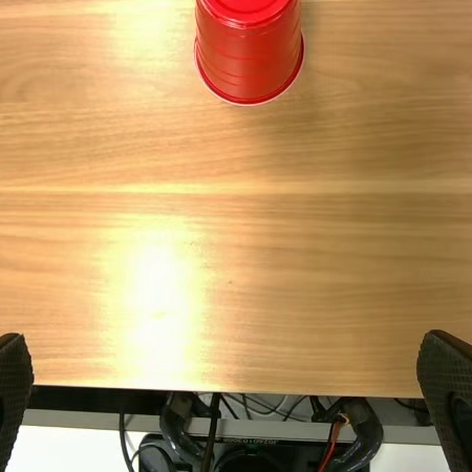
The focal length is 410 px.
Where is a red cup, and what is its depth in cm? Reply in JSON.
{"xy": [249, 47], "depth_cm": 26.7}
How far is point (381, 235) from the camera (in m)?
0.35
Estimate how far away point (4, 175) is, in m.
0.37
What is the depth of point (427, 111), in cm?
34.4
